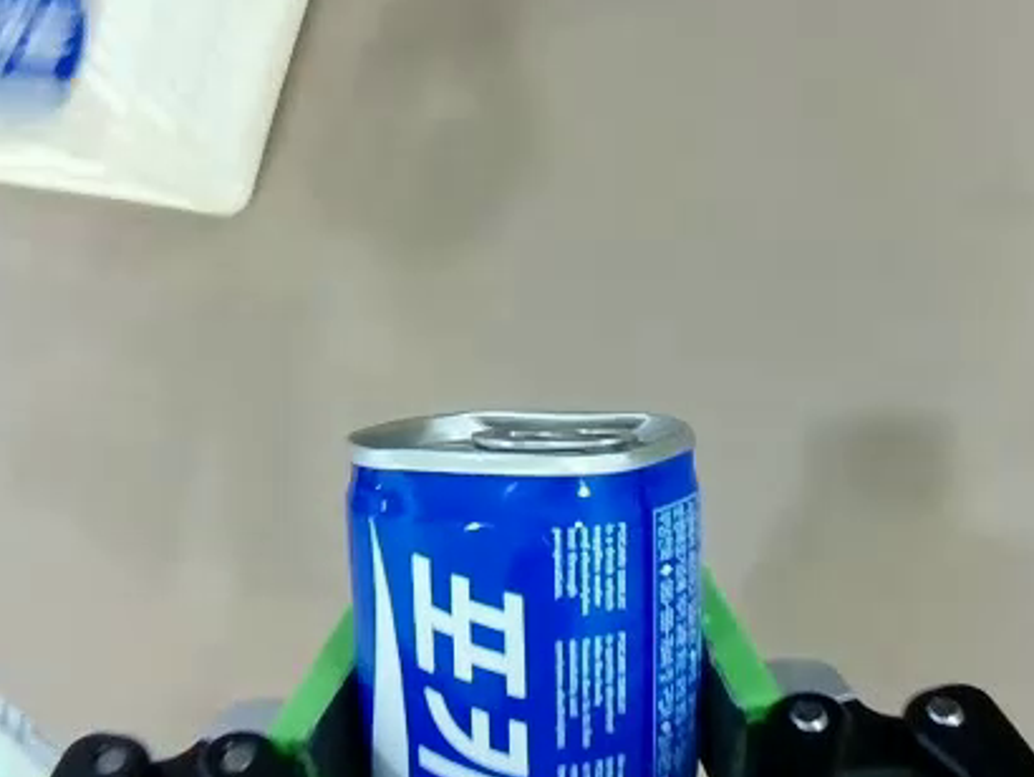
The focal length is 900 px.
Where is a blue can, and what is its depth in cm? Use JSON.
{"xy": [523, 546], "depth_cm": 10.1}
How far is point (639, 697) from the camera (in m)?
0.103
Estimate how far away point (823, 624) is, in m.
0.322
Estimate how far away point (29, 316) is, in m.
0.535
